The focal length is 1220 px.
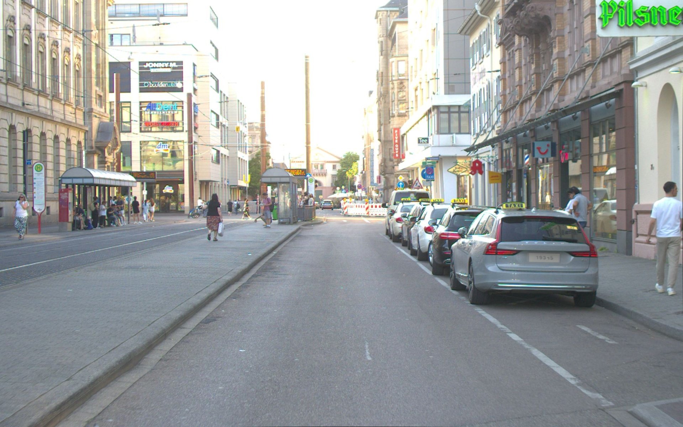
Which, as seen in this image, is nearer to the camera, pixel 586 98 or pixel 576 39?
pixel 586 98

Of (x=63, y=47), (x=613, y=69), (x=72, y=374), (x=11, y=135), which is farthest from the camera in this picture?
(x=63, y=47)

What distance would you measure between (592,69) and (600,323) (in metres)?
19.5

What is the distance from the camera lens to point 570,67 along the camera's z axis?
37.4 metres

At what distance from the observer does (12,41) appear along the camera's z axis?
6242 cm

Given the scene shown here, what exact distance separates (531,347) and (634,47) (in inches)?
696

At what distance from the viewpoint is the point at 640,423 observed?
342 inches

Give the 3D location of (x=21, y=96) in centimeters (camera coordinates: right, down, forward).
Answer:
(-1653, -580, 6345)

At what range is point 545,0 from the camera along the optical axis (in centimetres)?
3761

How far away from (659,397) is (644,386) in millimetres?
658

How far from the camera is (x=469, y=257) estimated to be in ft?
67.1

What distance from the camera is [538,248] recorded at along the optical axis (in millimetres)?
17449

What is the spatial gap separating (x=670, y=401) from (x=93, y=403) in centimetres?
452

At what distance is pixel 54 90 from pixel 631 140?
4892cm

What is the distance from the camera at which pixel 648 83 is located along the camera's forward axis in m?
28.4

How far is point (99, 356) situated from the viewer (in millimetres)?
10768

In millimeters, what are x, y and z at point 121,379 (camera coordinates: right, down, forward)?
(-1801, 1403, 10086)

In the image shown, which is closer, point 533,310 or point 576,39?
point 533,310

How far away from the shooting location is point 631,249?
29.4 metres

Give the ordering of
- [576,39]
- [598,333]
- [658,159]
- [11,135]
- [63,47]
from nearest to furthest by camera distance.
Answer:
[598,333] → [658,159] → [576,39] → [11,135] → [63,47]

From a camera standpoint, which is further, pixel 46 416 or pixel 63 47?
pixel 63 47

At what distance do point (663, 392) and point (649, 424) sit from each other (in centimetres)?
185

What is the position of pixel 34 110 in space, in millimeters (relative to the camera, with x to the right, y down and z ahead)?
(-16327, -5273, 65247)
